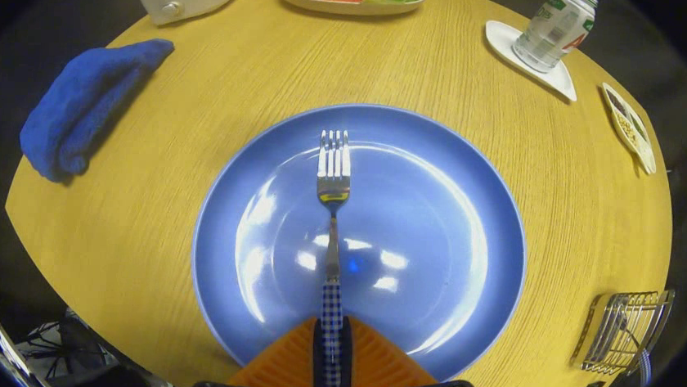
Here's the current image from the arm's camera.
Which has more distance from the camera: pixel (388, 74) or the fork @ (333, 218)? That would be pixel (388, 74).
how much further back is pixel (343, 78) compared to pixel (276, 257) Approximately 64 millimeters.
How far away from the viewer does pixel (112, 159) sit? Around 182 millimeters.
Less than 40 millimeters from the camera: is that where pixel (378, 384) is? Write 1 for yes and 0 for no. 0
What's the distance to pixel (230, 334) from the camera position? Maybe 120 millimeters.
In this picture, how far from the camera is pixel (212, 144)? The camera is 189 millimeters from pixel (212, 144).
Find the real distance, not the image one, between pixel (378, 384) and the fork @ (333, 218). Somewhere around 112 millimeters.
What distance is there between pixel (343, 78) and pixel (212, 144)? approx 129 millimeters
